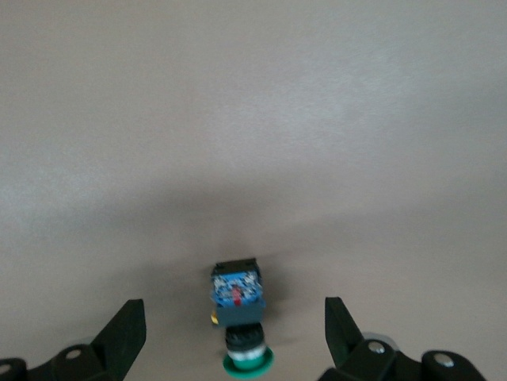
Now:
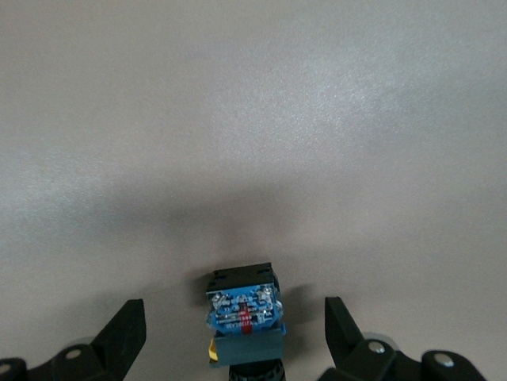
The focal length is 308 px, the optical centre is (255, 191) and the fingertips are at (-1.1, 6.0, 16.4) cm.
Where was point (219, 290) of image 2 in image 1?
[219, 275]
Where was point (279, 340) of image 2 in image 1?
[259, 310]
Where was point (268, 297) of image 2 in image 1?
[252, 281]
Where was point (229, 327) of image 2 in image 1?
[225, 301]
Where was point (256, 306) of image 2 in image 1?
[244, 287]
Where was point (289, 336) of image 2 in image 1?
[267, 308]
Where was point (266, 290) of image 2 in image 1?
[251, 277]
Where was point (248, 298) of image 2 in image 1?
[238, 281]
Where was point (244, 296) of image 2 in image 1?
[235, 280]
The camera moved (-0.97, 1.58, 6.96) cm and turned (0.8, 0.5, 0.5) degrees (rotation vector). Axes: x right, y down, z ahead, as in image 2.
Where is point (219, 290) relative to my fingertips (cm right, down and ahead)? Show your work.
Match in image 1: (219, 275)
Lens distortion: small, but the parallax is too slight for a reliable depth
Estimated depth ≈ 14.7 cm
Right of the camera = (x - centre x) × depth / focal length = (219 - 255) × 14.7 / 308 = -1.7 cm
Down from the camera = (y - centre y) × depth / focal length = (290 - 191) × 14.7 / 308 = 4.7 cm
Offset = (right, down, depth) - fingertips = (-1.7, 4.7, 14.7) - (-1.1, 6.0, 16.4) = (-0.6, -1.3, -1.7) cm
Is that point where the fingertips would close? maybe
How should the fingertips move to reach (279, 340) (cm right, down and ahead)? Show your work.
Match in image 1: (259, 310)
Lens distortion: small
With the camera's turn undone = (259, 310) rotated by (-0.8, -0.5, -0.5) degrees = (257, 315)
Disparity in y = 315 - 340 = -25 px
Pixels from centre = 315 - 191 = 124 px
Depth = (focal length × move down - pixels from centre × move ahead) / disparity = (308 × 1.58 - 124 × 6.96) / (-25) = (486.64 - 863.04) / (-25) = -376.4 / (-25) = 15.1 cm
Right of the camera = (x - centre x) × depth / focal length = (279 - 255) × 15.1 / 308 = 1.2 cm
Down from the camera = (y - centre y) × depth / focal length = (340 - 191) × 15.1 / 308 = 7.3 cm
Offset = (right, down, depth) - fingertips = (1.2, 7.3, 15.1) - (-1.1, 6.0, 16.4) = (2.3, 1.3, -1.3) cm
Is that point where the fingertips would close? maybe
